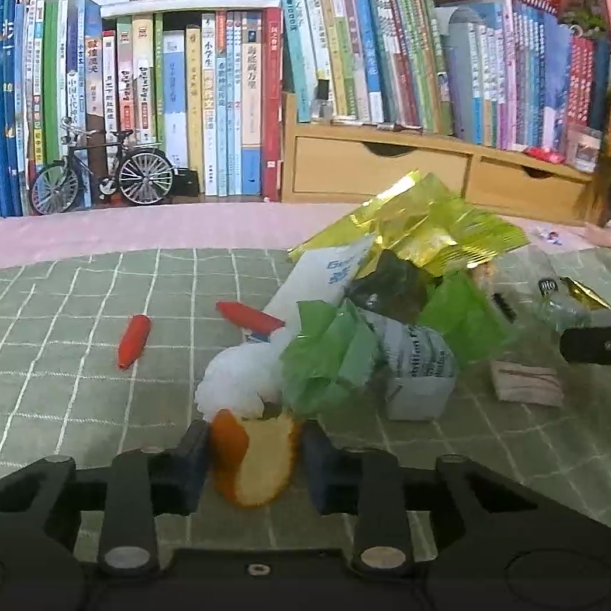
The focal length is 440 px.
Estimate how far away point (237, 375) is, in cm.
18.5
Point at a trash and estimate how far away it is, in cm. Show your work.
Location: (334, 354)
Edge pixels: (280, 360), (377, 358)
Span in pixels = √((377 - 280)² + (360 - 358)²) = 97 px
Actual span ≈ 3.9 cm
Depth = focal length × actual span / span in pixels = 440 × 3.9 / 97 = 17.7 cm
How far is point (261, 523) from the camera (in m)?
0.15
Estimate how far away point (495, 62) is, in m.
0.44
